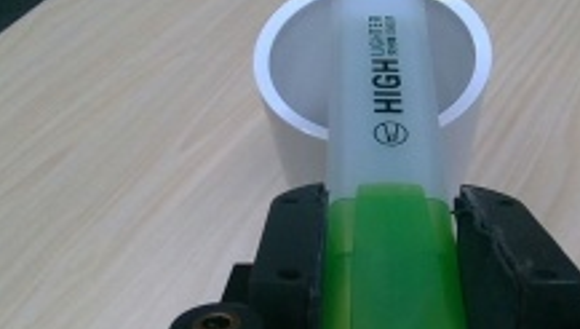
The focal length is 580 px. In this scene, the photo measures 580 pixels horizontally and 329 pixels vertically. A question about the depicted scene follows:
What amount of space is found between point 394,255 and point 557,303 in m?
0.029

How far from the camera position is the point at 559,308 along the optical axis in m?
0.071

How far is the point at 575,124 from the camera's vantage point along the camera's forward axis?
29.5 centimetres

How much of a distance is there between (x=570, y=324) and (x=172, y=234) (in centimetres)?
24.3

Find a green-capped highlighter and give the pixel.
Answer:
[386,217]

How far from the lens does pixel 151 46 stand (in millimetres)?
377

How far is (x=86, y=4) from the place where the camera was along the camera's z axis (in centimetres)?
41.3

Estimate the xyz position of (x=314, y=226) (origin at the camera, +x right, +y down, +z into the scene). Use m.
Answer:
(0.004, 0.010, 0.092)

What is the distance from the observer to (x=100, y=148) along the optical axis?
33.5cm

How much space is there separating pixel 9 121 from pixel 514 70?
11.56 inches

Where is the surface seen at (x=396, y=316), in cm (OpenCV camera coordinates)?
(1.7, 2.4, 8.7)

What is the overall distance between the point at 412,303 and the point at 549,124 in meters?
0.244

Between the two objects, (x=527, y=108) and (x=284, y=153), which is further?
(x=527, y=108)

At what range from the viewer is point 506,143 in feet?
0.968

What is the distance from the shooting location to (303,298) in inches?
2.94

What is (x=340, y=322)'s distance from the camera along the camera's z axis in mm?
88

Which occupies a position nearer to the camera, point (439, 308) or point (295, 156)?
point (439, 308)

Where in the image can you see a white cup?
(300, 113)
